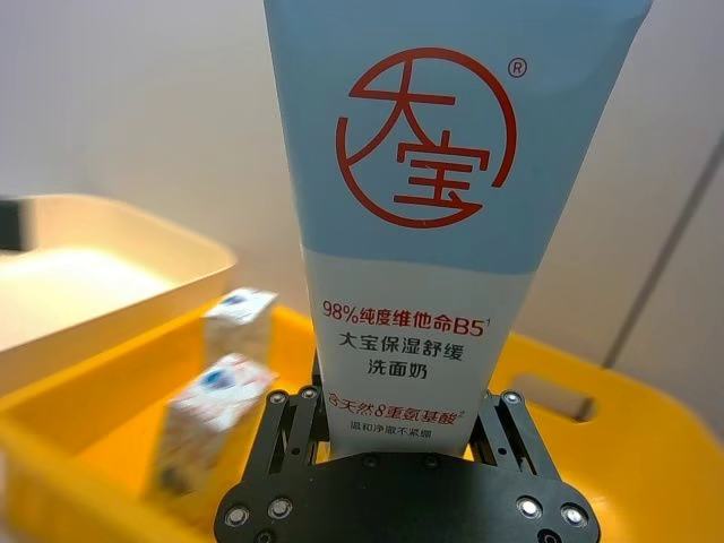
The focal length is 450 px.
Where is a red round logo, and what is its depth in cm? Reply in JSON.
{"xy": [438, 192], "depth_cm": 8.0}
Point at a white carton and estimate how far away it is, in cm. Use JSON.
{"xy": [238, 322], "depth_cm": 32.2}
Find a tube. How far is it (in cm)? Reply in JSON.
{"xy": [438, 119], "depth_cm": 7.3}
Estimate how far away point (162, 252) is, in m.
0.540
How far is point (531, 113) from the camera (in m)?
0.071
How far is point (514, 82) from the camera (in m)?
0.069
